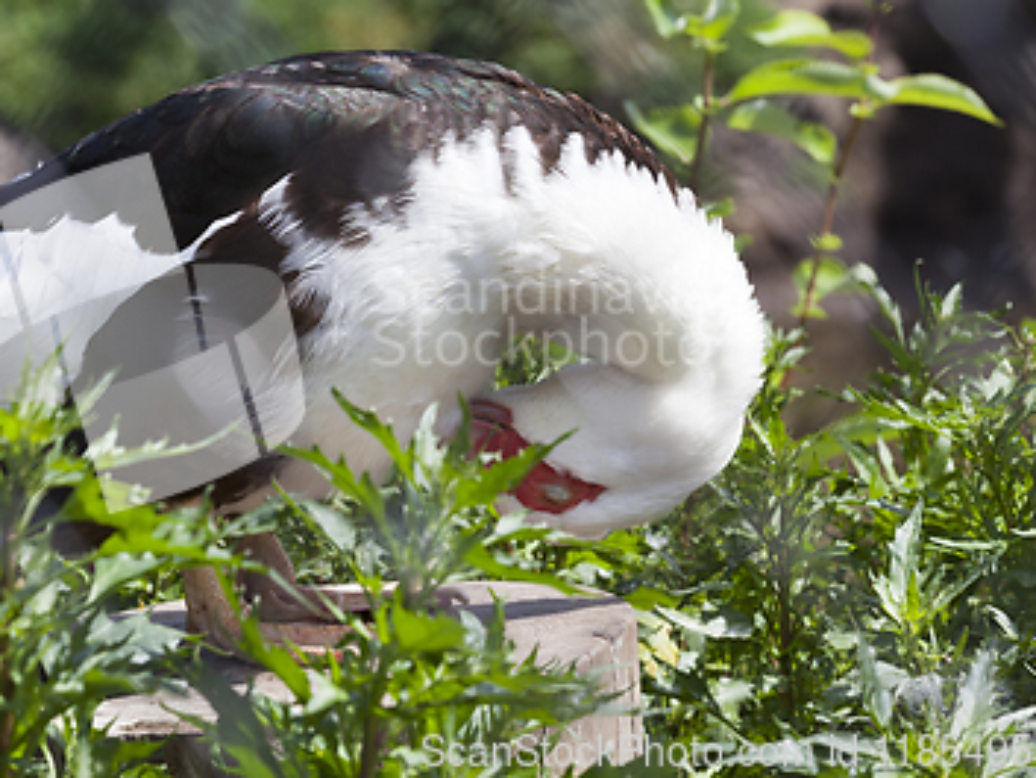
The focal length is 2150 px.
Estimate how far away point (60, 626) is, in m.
0.738
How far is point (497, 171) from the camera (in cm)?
97.9
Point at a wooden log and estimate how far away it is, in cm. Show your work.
Position in the image: (526, 629)
Endpoints: (98, 717), (638, 659)
Size in the image = √((638 - 98)² + (717 - 659)²) = 543 px
Real size ≈ 25.0 cm
Depth = focal length × real size / size in the image = 2150 × 25.0 / 543 = 99.0 cm
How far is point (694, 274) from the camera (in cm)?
100.0
